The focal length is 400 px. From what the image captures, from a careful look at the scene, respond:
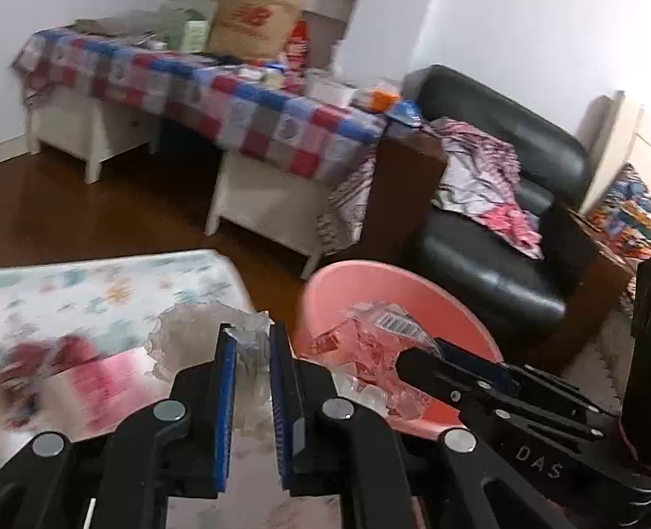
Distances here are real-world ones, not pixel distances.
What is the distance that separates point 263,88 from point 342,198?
0.376 metres

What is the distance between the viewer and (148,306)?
0.307 meters

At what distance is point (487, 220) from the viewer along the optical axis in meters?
1.178

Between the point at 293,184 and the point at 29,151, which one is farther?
the point at 29,151

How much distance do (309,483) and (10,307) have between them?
0.948ft

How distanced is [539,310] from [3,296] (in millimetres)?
1190

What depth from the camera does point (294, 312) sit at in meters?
1.120

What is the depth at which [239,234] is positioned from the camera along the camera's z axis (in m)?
1.334

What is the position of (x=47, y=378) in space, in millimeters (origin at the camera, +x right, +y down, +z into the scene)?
(-153, 69, 176)

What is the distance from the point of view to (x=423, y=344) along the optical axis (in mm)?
202

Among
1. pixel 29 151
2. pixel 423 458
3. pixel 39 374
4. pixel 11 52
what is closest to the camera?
pixel 423 458

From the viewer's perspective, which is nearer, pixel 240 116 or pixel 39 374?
pixel 39 374

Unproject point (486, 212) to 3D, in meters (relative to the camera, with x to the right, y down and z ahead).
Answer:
(0.525, -0.156, 1.201)

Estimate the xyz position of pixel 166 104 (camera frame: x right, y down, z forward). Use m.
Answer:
(-0.459, -0.478, 1.034)

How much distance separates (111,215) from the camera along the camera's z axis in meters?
1.155

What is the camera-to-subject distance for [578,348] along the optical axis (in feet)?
3.551

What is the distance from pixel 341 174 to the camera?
3.461 feet

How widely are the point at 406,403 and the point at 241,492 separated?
0.119m

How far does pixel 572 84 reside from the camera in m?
1.335

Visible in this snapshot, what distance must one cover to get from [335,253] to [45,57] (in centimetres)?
122.7

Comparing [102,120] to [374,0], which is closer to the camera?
[102,120]

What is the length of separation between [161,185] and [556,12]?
182.9cm

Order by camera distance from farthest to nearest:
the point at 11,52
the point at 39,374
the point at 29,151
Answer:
the point at 29,151
the point at 11,52
the point at 39,374
